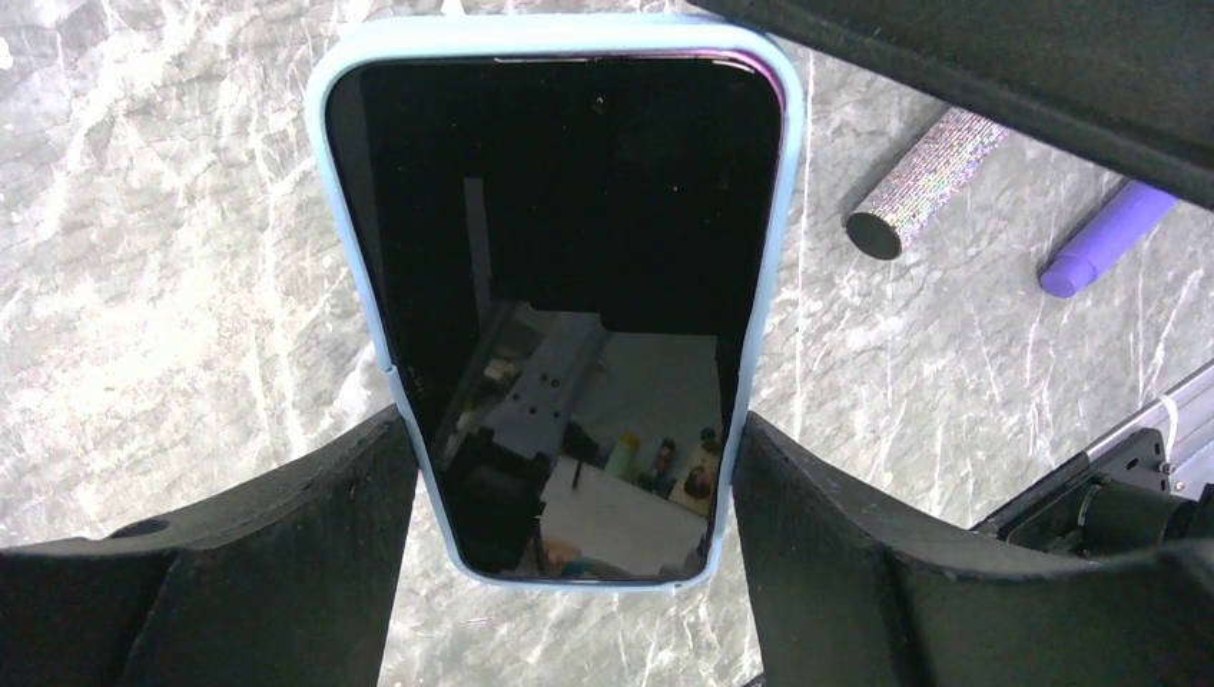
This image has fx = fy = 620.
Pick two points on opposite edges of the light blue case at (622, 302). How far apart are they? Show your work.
Actual span ≈ 7.4 cm
Opposite edges: (362, 302), (769, 302)
Apparent span = 769 − 362 = 407 px
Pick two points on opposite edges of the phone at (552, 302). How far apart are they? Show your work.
Actual span ≈ 7.4 cm
Opposite edges: (364, 302), (768, 302)
Apparent span = 768 − 364 = 404 px
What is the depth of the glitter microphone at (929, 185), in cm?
37.2
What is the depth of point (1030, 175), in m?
0.451
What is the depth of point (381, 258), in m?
0.108
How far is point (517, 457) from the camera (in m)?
0.141
